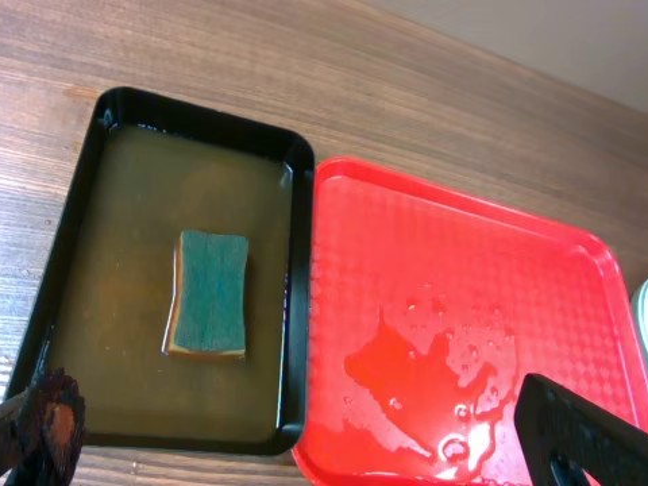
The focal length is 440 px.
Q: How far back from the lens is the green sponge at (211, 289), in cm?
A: 32.0 centimeters.
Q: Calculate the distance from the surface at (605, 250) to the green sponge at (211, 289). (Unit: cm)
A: 48.7 centimeters.
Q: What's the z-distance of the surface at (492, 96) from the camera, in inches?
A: 24.2 inches.
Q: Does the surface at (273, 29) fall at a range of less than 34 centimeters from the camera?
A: No.
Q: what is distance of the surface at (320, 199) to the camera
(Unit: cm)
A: 42.9 centimeters.
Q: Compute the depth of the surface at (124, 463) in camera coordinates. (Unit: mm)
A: 283 millimeters.
